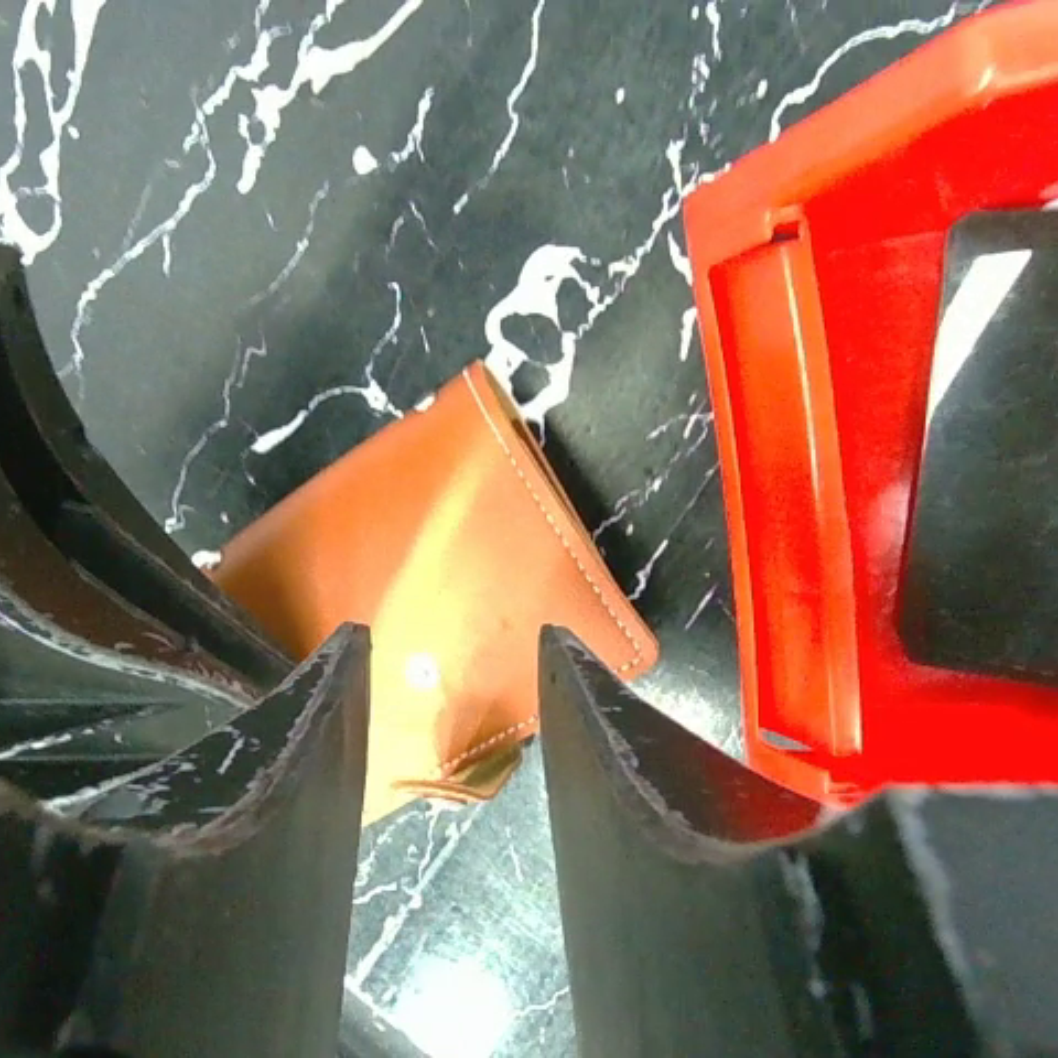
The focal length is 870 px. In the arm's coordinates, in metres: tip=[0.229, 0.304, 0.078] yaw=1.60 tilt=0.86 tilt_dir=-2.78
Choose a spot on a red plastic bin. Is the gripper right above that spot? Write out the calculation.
Red plastic bin: at (1028, 109)
Where the gripper would land: (534, 610)
Offset right in the picture: about 0.082 m
Offset up in the picture: about 0.078 m
Picture right, in the arm's axes = (cos(yaw), sin(yaw)) = (cos(1.60), sin(1.60)) = (-0.029, 1.000)
Picture up, in the arm's axes = (-sin(yaw), cos(yaw)) = (-1.000, -0.029)
Move = offset right * picture right + offset up * picture up = 0.082 * (-0.029, 1.000) + 0.078 * (-1.000, -0.029) = (-0.080, 0.080) m
New position = tip + move = (0.229, 0.304) + (-0.080, 0.080) = (0.149, 0.384) m
Distance to move = sqrt((-0.080)^2 + 0.080^2) = 0.113 m
Lined up (within 0.02 m)? 0.113 >= 0.02, so no
